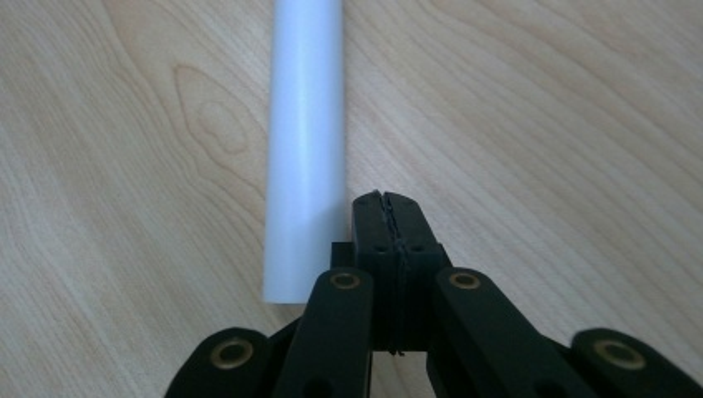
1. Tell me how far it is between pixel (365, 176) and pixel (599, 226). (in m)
0.082 metres
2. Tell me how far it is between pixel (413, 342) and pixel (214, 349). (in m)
0.043 metres
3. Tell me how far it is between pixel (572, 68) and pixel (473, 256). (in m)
0.081 metres
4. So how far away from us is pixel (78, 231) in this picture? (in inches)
5.0 inches
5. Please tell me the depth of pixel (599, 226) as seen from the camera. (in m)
0.122 metres
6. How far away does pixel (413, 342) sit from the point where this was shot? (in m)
0.079 metres
